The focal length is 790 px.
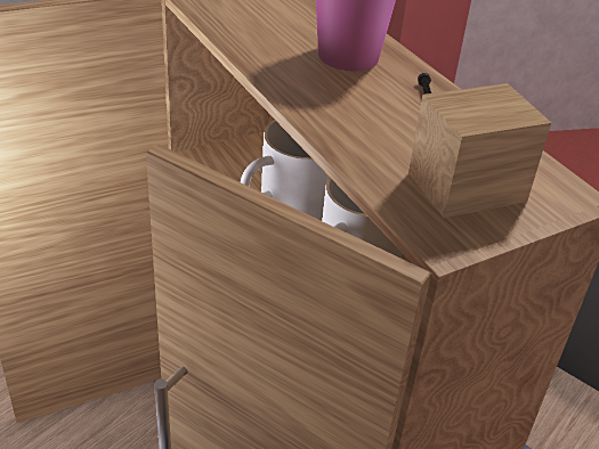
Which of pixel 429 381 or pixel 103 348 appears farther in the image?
pixel 103 348

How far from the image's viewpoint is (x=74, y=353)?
1045 millimetres

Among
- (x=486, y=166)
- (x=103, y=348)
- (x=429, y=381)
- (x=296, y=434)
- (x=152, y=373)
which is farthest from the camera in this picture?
(x=152, y=373)

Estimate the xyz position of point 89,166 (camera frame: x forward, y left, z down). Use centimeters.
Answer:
(88.1, 23.3, -6.4)

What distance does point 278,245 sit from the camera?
54.2cm

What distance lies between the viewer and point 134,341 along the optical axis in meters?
1.080

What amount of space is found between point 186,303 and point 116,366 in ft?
1.620

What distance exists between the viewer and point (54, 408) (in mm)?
1091

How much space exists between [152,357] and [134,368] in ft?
0.097

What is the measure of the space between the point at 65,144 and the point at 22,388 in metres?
0.373

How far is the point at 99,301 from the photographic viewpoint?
100.9 cm

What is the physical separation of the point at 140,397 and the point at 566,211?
0.755 m

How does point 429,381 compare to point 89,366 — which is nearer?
point 429,381

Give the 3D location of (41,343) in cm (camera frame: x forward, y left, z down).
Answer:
(100.9, 32.6, 15.1)

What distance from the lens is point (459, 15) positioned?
2475 millimetres

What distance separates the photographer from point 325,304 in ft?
1.790

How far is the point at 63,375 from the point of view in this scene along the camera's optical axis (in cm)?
106.1
